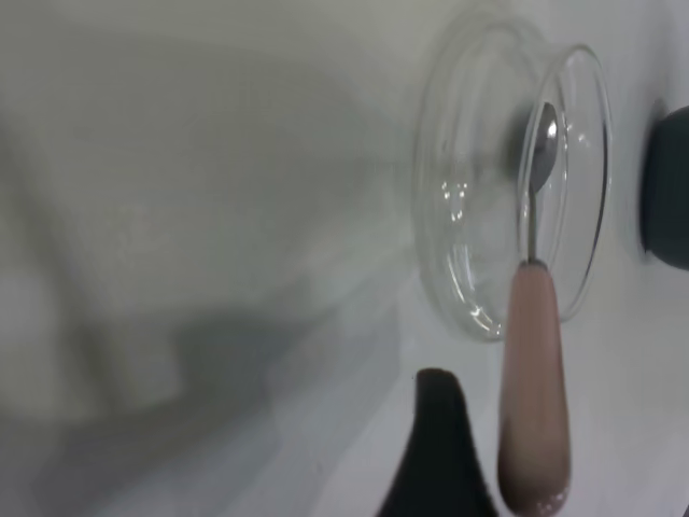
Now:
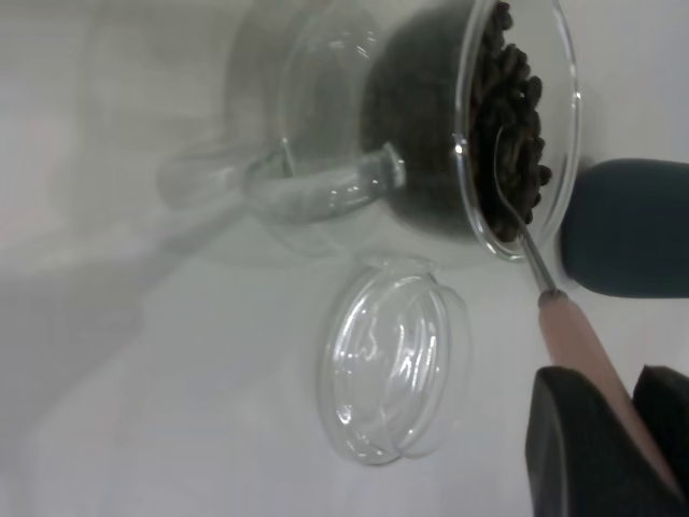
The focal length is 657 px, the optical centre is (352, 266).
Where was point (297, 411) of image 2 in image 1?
[385, 163]
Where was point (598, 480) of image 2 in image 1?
on the gripper
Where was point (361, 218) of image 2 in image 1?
out of view
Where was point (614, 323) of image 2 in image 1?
[668, 329]
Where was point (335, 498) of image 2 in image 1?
[405, 349]
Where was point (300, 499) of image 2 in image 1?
[365, 317]
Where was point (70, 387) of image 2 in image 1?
out of view
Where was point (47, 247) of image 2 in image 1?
out of view
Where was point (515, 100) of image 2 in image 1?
out of view
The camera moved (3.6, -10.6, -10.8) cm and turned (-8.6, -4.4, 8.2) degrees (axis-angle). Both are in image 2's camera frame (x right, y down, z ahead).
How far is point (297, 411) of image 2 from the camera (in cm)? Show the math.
Match in image 1: (385, 163)
Lens distortion: small
With the camera's turn undone = (385, 163) rotated by (8.6, 4.4, -8.2) degrees = (415, 50)
Parallax in y = 50 - 411 = -361 px
Pixels from centre = 50 - 266 = -216 px
Depth = (focal length × move down - pixels from centre × move ahead) / parallax = (657 × (-10.6) - (-216) × (-10.8)) / (-361) = (-6964.2 - 2332.8) / (-361) = -9297 / (-361) = 25.8 cm
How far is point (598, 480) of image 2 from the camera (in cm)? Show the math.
Match in image 1: it moves with the camera, so can't triangulate
Estimated depth ≈ 8.2 cm
